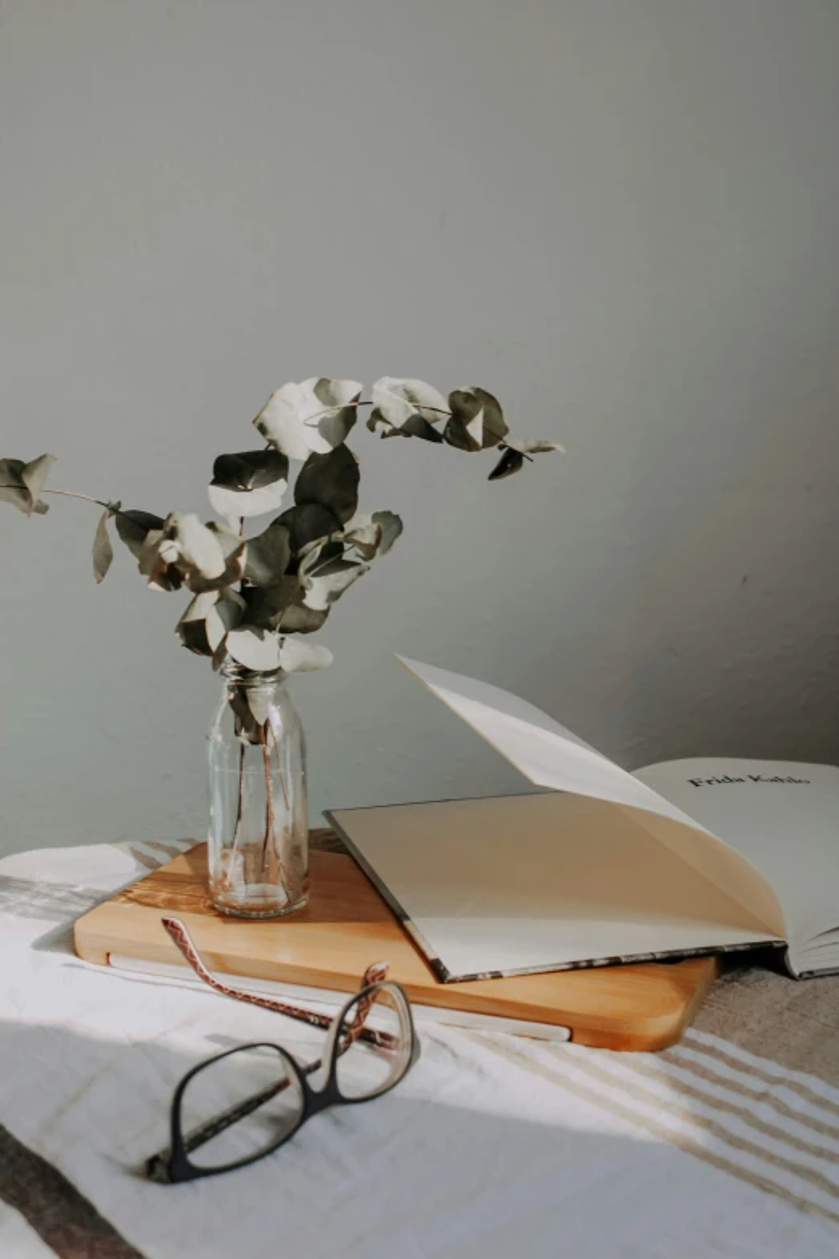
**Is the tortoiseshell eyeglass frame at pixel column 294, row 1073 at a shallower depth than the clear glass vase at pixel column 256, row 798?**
Yes

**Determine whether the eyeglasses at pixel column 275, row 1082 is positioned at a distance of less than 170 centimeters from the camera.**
Yes

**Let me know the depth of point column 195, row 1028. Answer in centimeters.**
Approximately 79.0 centimeters

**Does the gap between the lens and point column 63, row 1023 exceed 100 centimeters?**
No

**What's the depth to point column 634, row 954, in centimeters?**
Approximately 82.3 centimeters

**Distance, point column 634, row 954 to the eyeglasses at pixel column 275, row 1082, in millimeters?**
Approximately 183 millimeters

